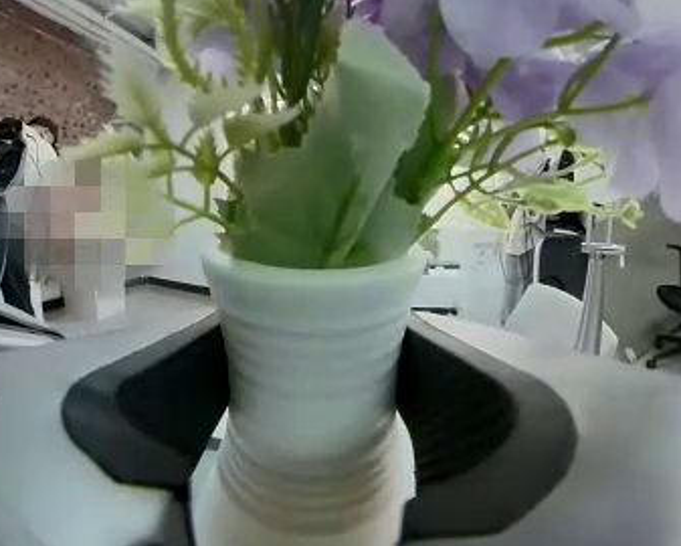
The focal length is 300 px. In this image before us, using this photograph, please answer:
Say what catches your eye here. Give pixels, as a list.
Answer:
- ribbed white pot (310, 369)

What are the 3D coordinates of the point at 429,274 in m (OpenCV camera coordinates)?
(0.803, 0.028, 2.797)

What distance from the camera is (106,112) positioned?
7.352ft

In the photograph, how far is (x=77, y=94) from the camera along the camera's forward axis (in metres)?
1.87

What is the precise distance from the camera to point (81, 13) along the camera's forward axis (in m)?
1.35

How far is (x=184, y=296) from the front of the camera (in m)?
2.99

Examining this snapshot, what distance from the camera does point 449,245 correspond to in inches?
116.86

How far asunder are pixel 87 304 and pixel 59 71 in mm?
2011

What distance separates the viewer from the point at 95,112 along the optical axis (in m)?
2.13

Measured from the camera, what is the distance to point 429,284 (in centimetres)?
278.0

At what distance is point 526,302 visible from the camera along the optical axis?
87.4cm

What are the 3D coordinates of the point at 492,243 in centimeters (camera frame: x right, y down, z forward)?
(116.6, -17.7, 226.1)
